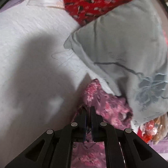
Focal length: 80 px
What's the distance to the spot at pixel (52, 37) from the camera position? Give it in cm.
Depth: 22.6 cm.
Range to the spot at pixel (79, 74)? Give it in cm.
The camera is 29.0 cm from the spot at pixel (79, 74).
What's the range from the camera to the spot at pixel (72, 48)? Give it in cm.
It's 28.0 cm away.
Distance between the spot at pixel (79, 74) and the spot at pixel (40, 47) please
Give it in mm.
Roughly 169 mm.
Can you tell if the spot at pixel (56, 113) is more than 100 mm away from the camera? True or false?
True
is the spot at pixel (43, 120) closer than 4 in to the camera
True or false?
False
